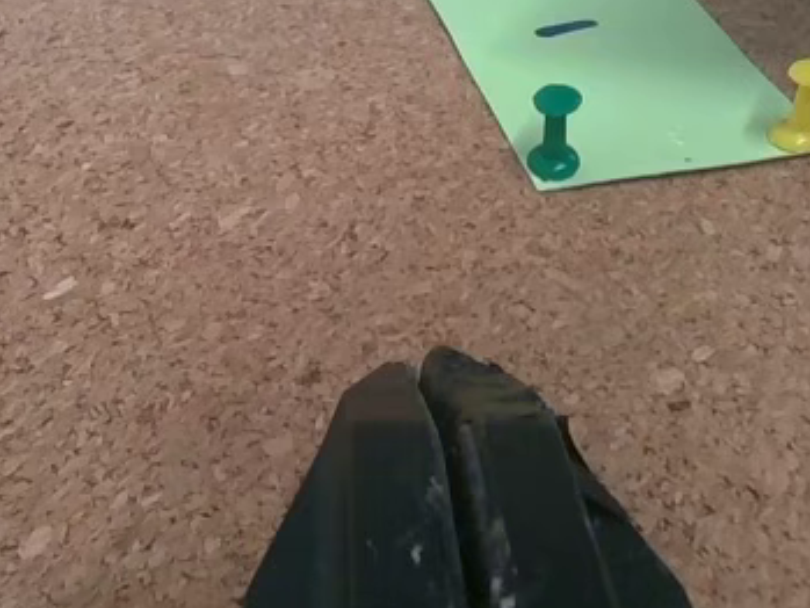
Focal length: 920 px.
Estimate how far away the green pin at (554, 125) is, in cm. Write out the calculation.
Actual size ≈ 1.4 cm
Opposite edges: (552, 180), (556, 85)
Size in the image = sqrt((556 - 552)^2 + (180 - 85)^2) = 95 px
Distance from the camera = focal length * actual size / size in the image = 920 * 1.4 / 95 = 13.6 cm
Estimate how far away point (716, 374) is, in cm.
11.3
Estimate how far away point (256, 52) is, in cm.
15.6
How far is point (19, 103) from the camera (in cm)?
14.4
